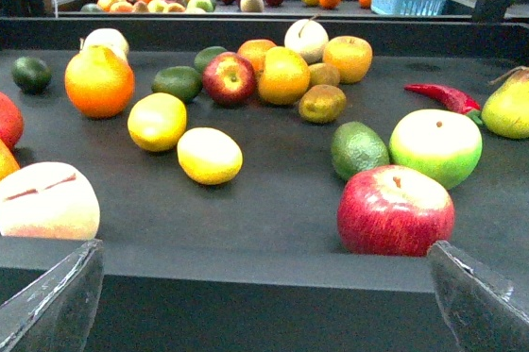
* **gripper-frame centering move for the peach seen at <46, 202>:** 14 cm to the left, 9 cm down
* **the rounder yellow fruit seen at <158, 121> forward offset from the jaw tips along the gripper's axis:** 34 cm
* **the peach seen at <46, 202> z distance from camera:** 27 cm
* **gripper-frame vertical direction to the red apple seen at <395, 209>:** down
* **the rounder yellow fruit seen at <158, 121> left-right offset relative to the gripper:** 10 cm to the left
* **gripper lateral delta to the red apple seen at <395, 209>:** 10 cm to the right
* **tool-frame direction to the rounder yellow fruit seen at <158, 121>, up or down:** down
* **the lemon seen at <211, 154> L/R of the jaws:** left
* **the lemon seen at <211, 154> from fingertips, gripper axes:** 3 cm to the left, 11 cm down, 27 cm forward
